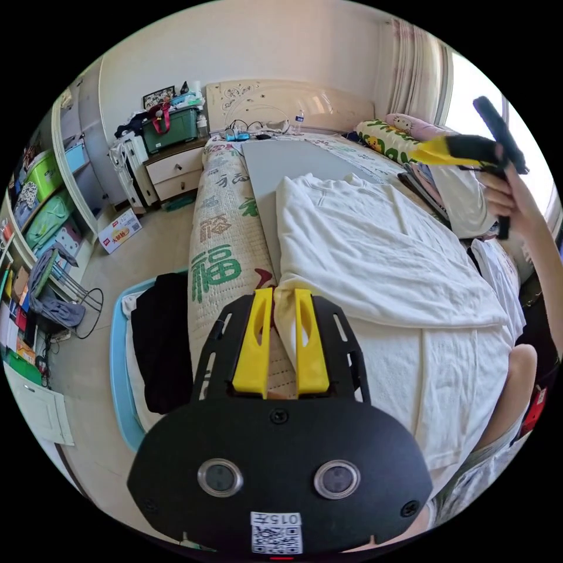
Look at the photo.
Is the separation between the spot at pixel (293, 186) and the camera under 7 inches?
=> No
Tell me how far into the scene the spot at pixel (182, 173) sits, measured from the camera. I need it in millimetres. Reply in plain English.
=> The spot at pixel (182, 173) sits 999 millimetres from the camera.
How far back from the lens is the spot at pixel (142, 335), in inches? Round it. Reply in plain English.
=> Measured from the camera, the spot at pixel (142, 335) is 14 inches away.
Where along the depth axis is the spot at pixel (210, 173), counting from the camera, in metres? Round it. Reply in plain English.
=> In camera coordinates, the spot at pixel (210, 173) has a depth of 0.54 metres.
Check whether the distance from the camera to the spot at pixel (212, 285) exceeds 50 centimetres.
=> No
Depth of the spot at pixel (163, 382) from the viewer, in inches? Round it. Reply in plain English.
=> The range from the camera to the spot at pixel (163, 382) is 12 inches.
